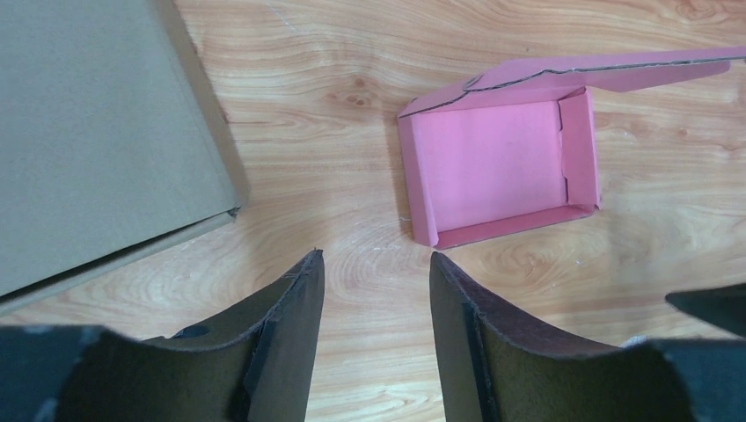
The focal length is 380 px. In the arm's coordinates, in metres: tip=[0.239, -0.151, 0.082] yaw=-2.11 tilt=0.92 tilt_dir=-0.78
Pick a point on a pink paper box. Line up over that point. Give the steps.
Pink paper box: pixel (498, 136)
Where the gripper would land: (336, 242)
Error right in the image ≈ 0.107 m
Error up in the image ≈ 0.070 m
Image right, in the arm's axes = (cos(yaw), sin(yaw)) = (cos(-2.11), sin(-2.11)) = (-0.513, -0.858)
Image up, in the arm's axes = (-sin(yaw), cos(yaw)) = (0.858, -0.513)
Move = error right * image right + error up * image up = 0.107 * (-0.513, -0.858) + 0.070 * (0.858, -0.513) = (0.005, -0.128) m
Target = tip + move = (0.239, -0.151) + (0.005, -0.128) = (0.244, -0.279) m
Length of the move = sqrt(0.005^2 + (-0.128)^2) = 0.128 m
Lined up before the move (within 0.02 m)? 0.128 >= 0.02, so no
